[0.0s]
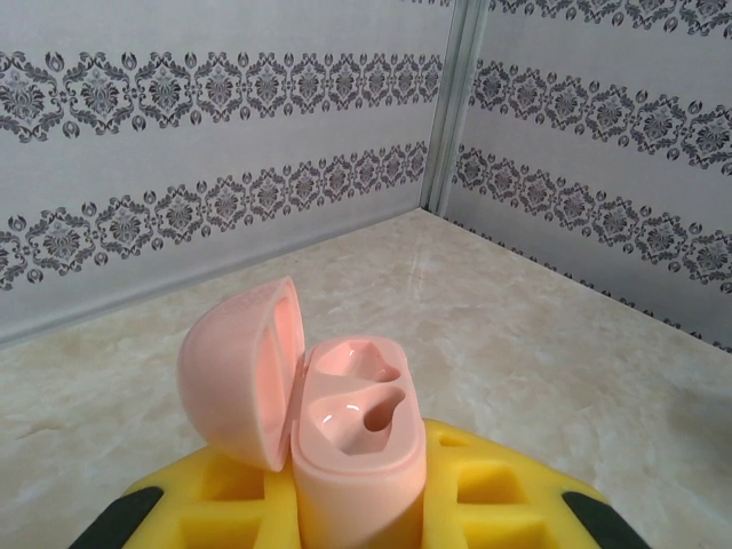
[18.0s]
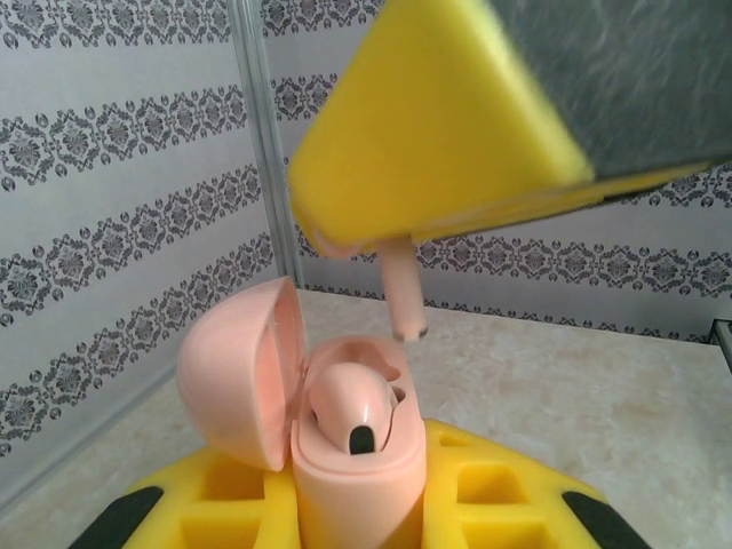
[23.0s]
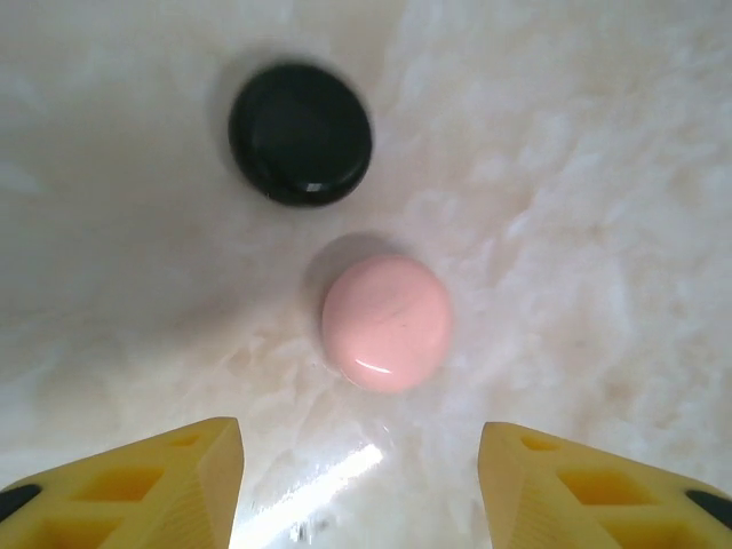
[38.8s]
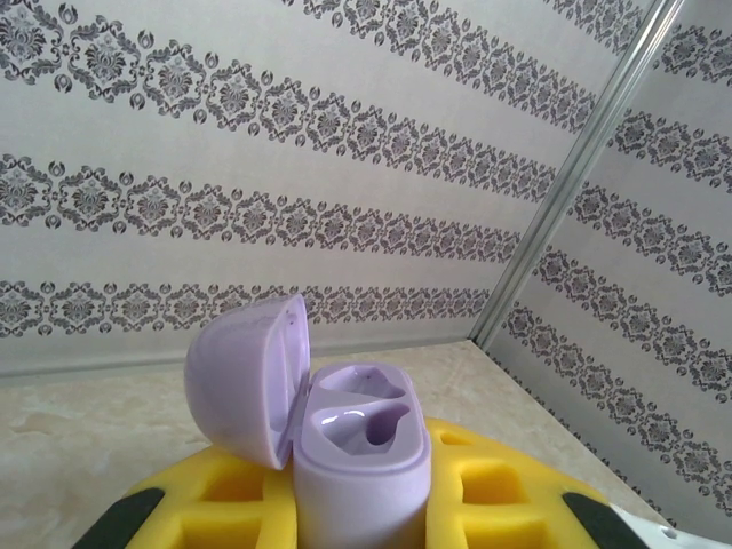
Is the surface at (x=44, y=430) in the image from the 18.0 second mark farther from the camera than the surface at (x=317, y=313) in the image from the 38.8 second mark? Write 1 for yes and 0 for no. 0
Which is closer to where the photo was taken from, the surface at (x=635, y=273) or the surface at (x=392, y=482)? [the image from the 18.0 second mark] surface at (x=392, y=482)
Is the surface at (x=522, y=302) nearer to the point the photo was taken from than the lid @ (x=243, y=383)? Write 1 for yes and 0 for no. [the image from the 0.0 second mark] 0
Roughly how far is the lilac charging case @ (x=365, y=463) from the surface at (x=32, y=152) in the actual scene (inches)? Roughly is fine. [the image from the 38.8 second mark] 19
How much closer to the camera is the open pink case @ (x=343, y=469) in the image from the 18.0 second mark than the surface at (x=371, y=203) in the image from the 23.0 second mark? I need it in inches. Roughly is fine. 5
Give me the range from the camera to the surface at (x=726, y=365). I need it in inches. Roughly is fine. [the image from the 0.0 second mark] 19
